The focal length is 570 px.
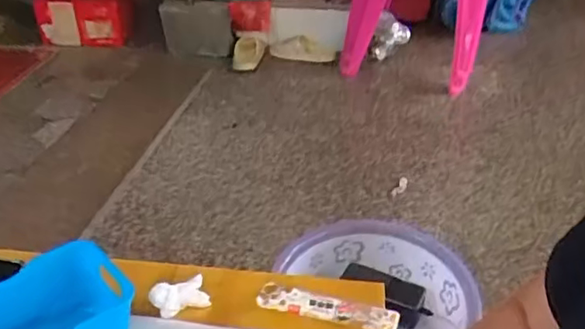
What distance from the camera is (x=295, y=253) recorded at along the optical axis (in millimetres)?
896

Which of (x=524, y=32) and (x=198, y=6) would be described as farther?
(x=524, y=32)

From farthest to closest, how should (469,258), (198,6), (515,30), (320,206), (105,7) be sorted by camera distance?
1. (515,30)
2. (105,7)
3. (198,6)
4. (320,206)
5. (469,258)

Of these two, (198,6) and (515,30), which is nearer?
(198,6)

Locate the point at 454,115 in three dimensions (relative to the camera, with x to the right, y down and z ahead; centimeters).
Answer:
(50.6, -15.4, 178.5)

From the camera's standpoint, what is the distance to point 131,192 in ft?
4.700

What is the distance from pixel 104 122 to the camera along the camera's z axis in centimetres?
194.1

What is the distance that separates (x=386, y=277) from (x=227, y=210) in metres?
0.593

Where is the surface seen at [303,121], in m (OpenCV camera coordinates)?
(0.034, -0.130, 1.732)

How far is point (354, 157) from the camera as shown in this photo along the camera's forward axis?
63.31 inches

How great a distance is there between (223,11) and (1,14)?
0.905 meters

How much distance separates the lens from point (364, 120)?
1.740 metres

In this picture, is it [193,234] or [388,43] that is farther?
[388,43]

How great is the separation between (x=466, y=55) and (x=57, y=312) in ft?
6.264

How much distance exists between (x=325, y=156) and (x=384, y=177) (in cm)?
17.8

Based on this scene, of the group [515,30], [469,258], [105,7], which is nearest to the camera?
[469,258]

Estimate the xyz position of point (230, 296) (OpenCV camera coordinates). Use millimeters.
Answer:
(-61, 128, 558)

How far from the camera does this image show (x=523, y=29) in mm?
2455

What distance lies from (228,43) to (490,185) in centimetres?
96.5

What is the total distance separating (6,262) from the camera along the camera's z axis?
23.62 inches

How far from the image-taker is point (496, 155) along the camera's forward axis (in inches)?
64.84

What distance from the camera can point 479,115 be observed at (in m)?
1.834

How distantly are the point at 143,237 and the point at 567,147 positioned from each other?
1.256 metres
